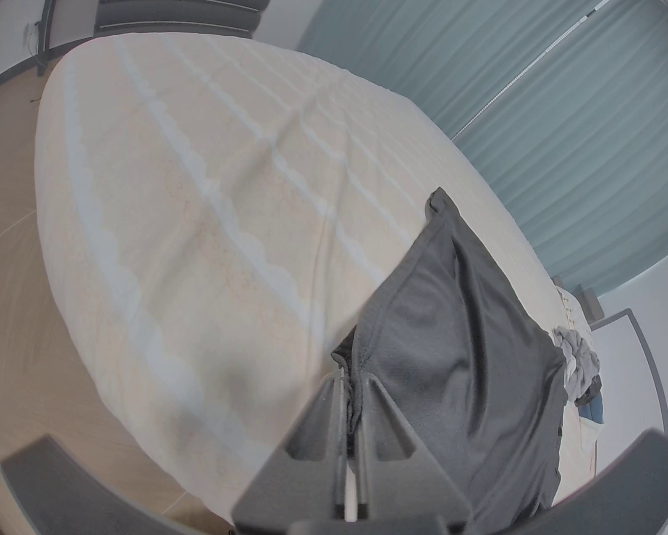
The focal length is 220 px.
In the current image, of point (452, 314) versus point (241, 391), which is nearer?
point (241, 391)

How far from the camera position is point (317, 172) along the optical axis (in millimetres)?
196

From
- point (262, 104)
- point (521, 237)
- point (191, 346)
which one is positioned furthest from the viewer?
point (521, 237)

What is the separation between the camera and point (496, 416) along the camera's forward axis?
0.166 metres

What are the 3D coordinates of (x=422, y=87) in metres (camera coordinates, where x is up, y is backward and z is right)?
(1.247, -1.159, 0.593)

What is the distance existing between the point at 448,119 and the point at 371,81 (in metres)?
0.655

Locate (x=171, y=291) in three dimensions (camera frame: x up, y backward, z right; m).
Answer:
(-0.012, -0.095, -0.082)

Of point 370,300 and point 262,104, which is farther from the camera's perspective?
point 262,104

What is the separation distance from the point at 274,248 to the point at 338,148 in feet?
0.549

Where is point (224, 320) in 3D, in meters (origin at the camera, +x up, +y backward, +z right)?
(-0.027, -0.103, -0.056)

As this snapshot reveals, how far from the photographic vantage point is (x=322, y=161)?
208mm

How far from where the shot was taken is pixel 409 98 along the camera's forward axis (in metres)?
1.249

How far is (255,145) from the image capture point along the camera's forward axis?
0.561 ft

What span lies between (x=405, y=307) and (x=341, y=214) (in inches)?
3.79

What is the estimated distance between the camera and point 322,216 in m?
0.173

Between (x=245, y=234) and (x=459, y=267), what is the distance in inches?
9.45

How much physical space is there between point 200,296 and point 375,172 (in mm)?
239

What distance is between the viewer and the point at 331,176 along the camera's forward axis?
0.669 ft

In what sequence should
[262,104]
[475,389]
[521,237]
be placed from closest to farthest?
1. [475,389]
2. [262,104]
3. [521,237]

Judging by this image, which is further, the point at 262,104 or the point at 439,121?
the point at 439,121

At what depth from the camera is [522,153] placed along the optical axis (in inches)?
39.41

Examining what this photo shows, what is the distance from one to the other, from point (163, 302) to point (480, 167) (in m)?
1.710

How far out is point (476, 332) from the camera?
0.200m
